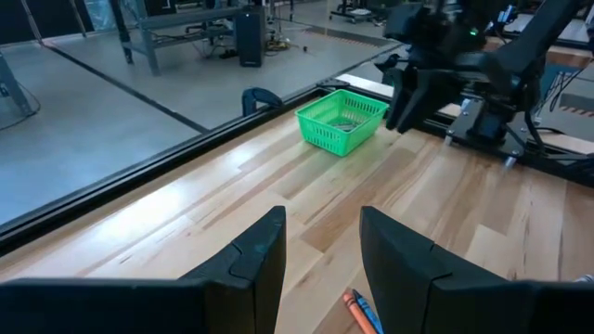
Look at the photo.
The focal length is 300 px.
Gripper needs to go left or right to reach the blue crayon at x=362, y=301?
Right
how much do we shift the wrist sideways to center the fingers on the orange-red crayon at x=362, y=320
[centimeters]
5.0 centimeters to the right
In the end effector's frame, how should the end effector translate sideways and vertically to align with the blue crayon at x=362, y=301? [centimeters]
5.3 centimeters to the right, 17.1 centimeters down
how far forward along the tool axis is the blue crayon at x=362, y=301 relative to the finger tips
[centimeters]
Approximately 14.0 centimeters
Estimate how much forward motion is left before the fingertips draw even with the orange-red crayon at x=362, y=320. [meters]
Approximately 0.122 meters
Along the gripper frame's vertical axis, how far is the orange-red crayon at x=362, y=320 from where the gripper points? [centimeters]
17.6 centimeters down
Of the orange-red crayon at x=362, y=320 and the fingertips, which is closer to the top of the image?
The fingertips
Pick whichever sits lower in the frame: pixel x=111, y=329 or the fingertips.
Pixel x=111, y=329
